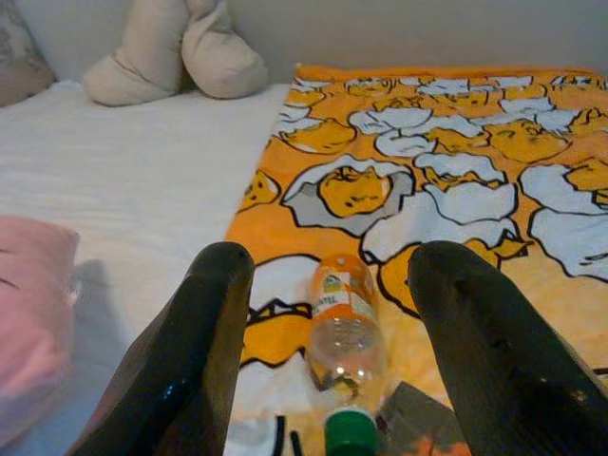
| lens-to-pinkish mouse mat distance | not visible |
| measured depth of the green cap | 21.6 cm |
| depth at point (18,309) | 22.6 cm |
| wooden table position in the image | no wooden table in this image |
